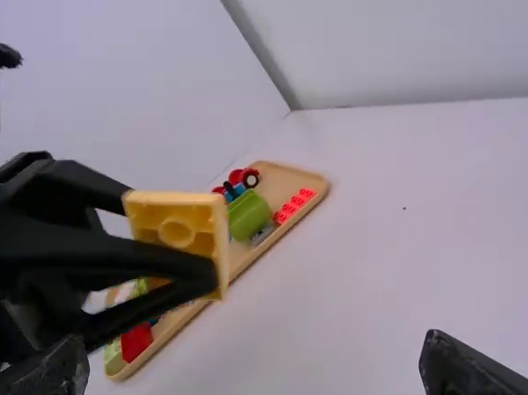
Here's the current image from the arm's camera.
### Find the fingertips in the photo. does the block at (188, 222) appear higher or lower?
higher

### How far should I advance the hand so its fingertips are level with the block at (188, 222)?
approx. 3.8 cm

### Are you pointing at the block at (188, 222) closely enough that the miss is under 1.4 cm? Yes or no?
no

